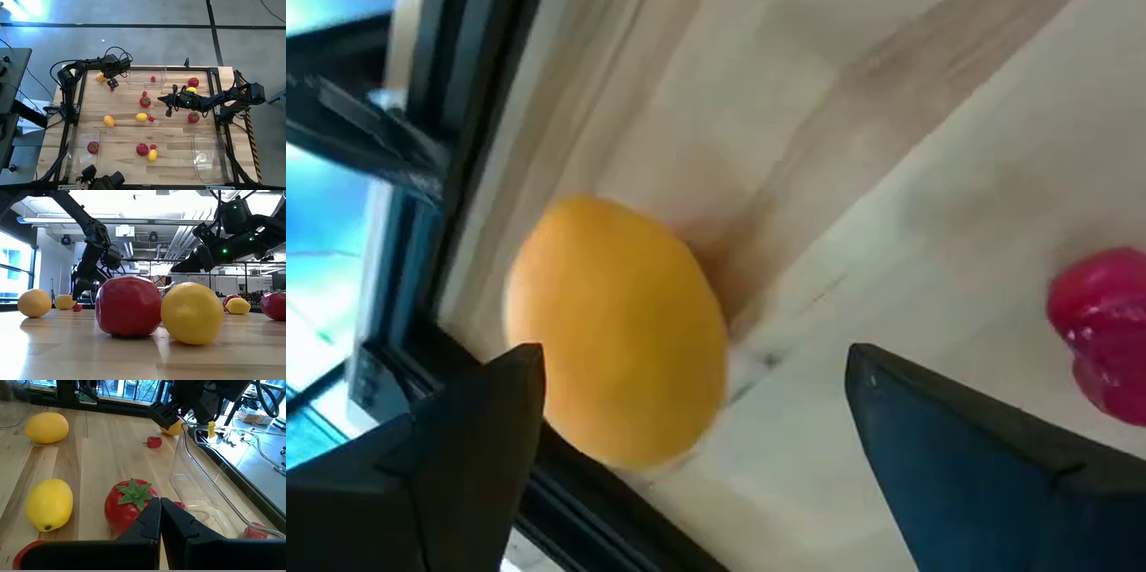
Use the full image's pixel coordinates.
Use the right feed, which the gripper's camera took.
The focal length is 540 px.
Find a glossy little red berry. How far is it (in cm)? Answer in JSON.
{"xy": [1123, 357], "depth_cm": 9.1}
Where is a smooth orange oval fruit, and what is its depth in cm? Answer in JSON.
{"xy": [619, 331], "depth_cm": 12.9}
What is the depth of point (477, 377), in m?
0.087
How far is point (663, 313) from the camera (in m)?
0.131
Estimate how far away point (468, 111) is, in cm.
14.0
